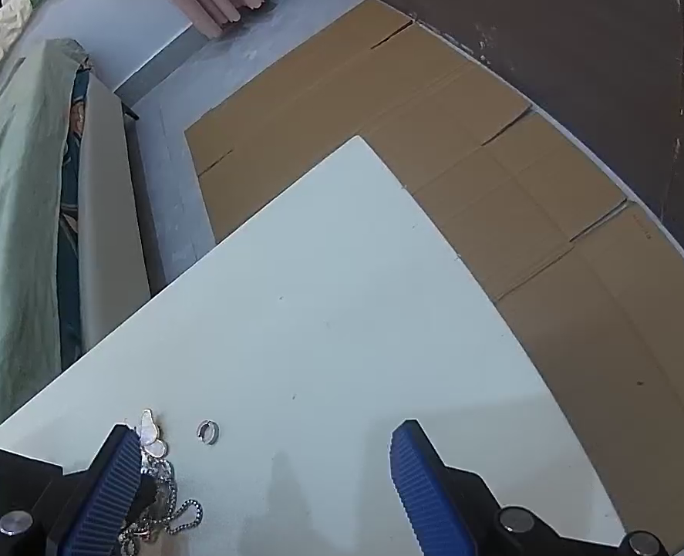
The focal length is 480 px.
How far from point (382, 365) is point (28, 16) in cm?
170.7

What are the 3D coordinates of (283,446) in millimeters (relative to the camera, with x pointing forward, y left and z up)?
(226, 28, -84)

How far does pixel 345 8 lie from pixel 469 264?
0.933 metres

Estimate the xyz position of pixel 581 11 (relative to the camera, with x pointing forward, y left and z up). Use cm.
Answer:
(47.9, -31.9, 33.7)

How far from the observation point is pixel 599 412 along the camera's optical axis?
1.782 feet

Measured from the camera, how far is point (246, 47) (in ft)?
4.556

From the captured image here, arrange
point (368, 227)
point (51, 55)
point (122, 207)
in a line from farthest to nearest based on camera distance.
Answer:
point (51, 55) > point (122, 207) > point (368, 227)

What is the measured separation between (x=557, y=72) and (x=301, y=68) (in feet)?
2.411

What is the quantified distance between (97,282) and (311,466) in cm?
65.6

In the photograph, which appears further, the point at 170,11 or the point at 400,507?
the point at 170,11

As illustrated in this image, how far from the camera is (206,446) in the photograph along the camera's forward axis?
0.806ft

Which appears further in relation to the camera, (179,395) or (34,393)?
(34,393)

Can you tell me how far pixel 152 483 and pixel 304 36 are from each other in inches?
51.51

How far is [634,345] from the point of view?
55.7cm

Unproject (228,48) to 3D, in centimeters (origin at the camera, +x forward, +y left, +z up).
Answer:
(145.1, 35.8, 79.0)

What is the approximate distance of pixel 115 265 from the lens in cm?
81.6

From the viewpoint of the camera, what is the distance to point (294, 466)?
0.218 meters

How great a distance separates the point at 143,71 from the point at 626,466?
1.808 meters

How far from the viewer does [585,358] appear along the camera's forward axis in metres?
0.584

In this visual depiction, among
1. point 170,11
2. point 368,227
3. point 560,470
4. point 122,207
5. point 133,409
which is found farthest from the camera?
point 170,11

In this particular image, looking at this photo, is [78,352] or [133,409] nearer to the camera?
[133,409]

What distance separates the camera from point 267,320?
0.266 metres

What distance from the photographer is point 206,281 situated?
0.997ft
